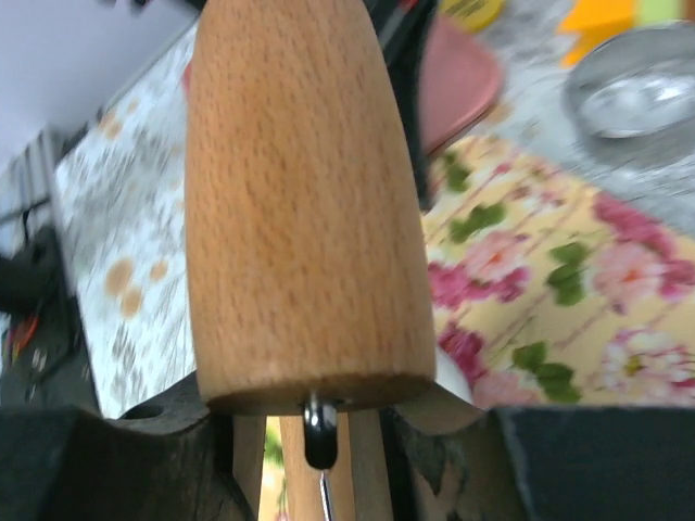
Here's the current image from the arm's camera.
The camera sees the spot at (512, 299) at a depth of 265 mm.
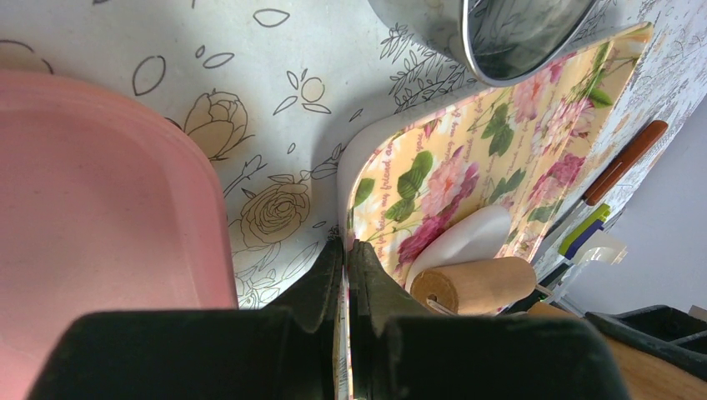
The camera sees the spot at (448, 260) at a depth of 204 mm.
